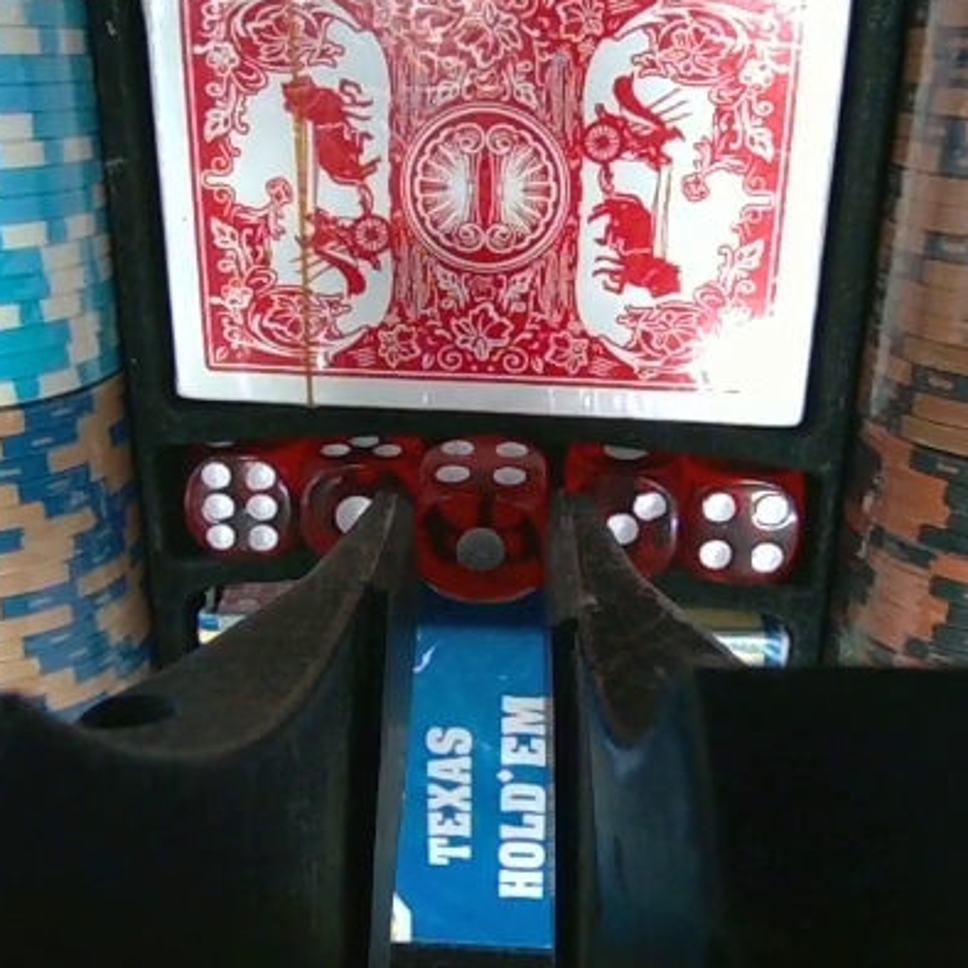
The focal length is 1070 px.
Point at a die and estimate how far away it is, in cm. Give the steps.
Location: (480, 470)
Endpoints: (482, 438), (482, 600)
Size in the image = 600 - 438 = 162 px
Physical size ≈ 2.4 cm
Depth = focal length * physical size / size in the image = 1070 * 2.4 / 162 = 15.9 cm
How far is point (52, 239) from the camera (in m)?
0.135
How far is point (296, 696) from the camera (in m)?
0.076
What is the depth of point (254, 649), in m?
0.088
